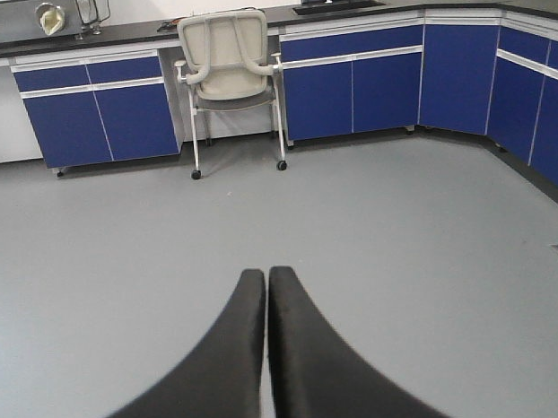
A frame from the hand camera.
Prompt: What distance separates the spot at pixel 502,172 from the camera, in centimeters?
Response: ~220.5 centimeters

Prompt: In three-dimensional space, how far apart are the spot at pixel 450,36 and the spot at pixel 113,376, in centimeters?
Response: ~219.6 centimeters

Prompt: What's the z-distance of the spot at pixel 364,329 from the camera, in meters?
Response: ~1.417 meters

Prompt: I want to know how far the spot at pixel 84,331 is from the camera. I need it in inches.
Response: ~59.4 inches

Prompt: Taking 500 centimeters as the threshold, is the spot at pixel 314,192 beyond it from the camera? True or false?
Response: false

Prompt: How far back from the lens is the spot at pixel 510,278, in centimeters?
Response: ~156.5 centimeters

